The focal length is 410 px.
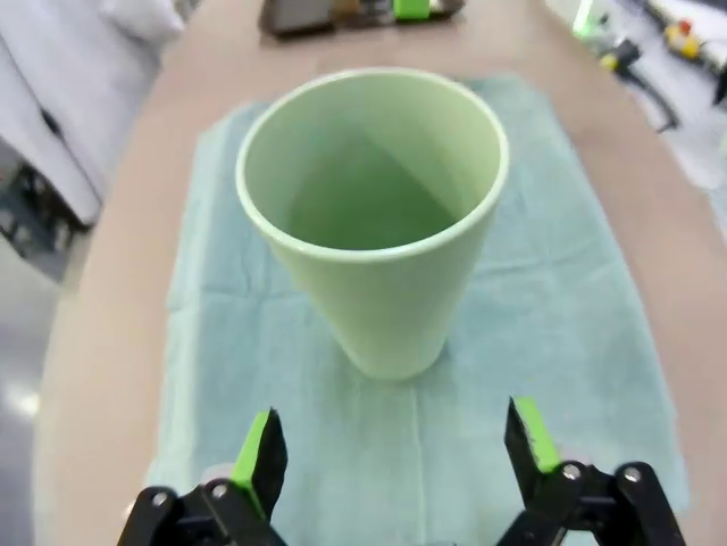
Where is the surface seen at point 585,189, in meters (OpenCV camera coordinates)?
(0.173, -0.069, 0.285)

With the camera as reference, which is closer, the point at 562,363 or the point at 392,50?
the point at 562,363

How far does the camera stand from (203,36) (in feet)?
1.770

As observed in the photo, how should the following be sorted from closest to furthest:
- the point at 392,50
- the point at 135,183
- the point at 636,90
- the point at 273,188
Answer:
1. the point at 273,188
2. the point at 135,183
3. the point at 392,50
4. the point at 636,90

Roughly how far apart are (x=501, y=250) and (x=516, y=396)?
10.5 centimetres

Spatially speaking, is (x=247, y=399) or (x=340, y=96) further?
(x=247, y=399)

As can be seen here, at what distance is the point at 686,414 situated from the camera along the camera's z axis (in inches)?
8.49

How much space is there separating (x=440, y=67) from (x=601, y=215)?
10.16 inches

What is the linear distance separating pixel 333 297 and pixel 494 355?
0.514ft

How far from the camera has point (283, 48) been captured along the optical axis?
0.479m

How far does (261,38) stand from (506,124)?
1.234 ft

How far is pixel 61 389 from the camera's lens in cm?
27.0

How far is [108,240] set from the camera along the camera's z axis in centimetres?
34.1

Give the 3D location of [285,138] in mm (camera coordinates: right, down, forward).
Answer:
(-28, -52, 147)

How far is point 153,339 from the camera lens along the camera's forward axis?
0.286m

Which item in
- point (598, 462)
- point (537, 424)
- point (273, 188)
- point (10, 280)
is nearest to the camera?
point (537, 424)

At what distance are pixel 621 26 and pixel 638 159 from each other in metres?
0.659

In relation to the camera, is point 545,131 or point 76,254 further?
point 76,254

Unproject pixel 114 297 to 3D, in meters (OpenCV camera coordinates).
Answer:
(-0.210, 0.016, 0.308)

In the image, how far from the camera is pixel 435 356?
0.240 m

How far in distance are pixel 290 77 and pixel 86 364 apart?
368mm

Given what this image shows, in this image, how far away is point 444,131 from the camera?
15.2 centimetres

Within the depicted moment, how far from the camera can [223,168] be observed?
33.5 cm
